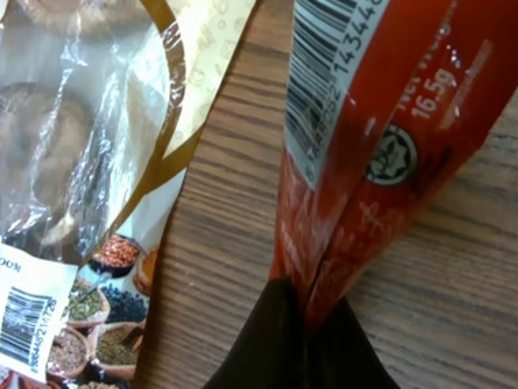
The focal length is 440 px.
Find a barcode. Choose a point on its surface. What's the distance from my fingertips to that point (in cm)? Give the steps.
Where the fingertips would meet: at (308, 304), depth ≈ 9.5 cm
Barcode: at (23, 309), depth ≈ 13.5 cm
Ahead = object depth − fingertip depth = 13.5 − 9.5 = 4.0 cm
Right of the fingertips ≈ -8.8 cm
Down from the fingertips ≈ 1.7 cm
Distance = √(ahead² + right² + down²) = √(4.0² + (-8.8)² + 1.7²) = 9.8 cm
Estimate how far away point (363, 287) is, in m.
0.137
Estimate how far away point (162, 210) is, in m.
0.146
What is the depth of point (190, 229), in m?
0.152
